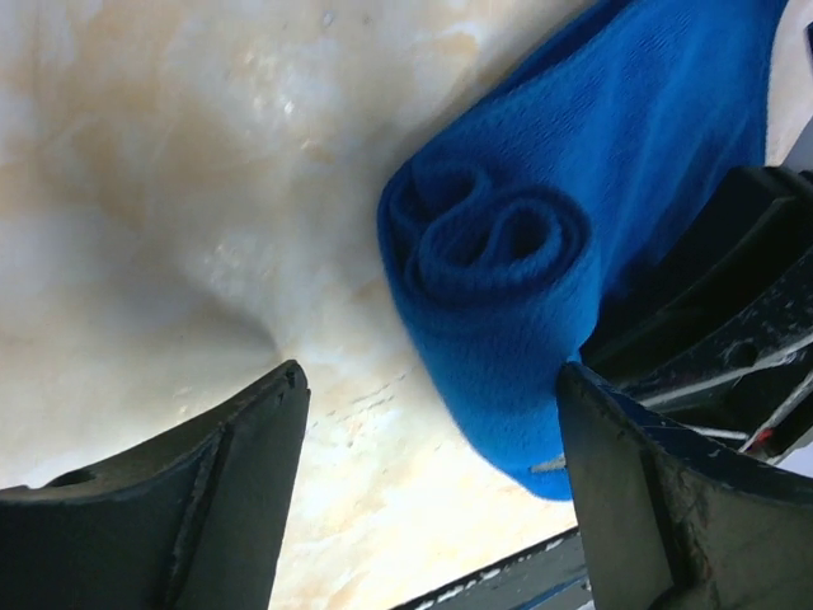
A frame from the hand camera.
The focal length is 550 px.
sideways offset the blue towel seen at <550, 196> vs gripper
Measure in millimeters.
right by 30mm

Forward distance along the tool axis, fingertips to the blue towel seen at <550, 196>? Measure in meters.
0.029m

